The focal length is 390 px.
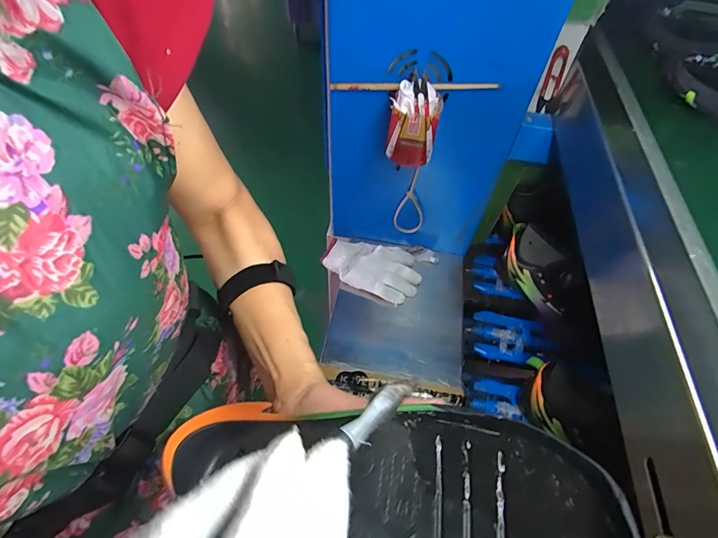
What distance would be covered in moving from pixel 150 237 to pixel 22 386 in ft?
0.298

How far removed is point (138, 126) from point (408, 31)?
0.737 metres

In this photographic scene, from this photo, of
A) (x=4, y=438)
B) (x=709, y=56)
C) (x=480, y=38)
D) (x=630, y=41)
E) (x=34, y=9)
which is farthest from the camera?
(x=480, y=38)

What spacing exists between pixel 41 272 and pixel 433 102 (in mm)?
479

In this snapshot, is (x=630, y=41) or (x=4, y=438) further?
(x=630, y=41)

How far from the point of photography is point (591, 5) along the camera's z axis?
453 mm

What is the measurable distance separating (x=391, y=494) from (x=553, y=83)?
1.823 feet

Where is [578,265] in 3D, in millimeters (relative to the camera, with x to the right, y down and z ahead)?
(370, -5, 646)

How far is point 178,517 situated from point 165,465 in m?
0.091

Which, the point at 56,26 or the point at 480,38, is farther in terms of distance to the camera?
the point at 480,38

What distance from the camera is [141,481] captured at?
306 millimetres

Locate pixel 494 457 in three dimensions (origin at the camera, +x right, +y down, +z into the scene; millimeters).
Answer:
(79, 109, 224)

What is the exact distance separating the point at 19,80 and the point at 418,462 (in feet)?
0.905

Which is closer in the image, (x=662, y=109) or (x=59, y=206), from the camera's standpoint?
(x=59, y=206)

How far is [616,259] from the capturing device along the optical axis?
42.8 cm

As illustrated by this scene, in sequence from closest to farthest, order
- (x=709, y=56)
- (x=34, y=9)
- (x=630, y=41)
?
(x=34, y=9) < (x=709, y=56) < (x=630, y=41)

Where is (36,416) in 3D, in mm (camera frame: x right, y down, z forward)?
(-151, 69, 183)

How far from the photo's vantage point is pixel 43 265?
0.168 metres

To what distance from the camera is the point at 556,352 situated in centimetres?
68.5

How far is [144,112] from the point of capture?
20.2cm

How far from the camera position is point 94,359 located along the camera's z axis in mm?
196

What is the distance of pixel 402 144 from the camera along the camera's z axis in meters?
0.530

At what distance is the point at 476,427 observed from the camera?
23.5 cm
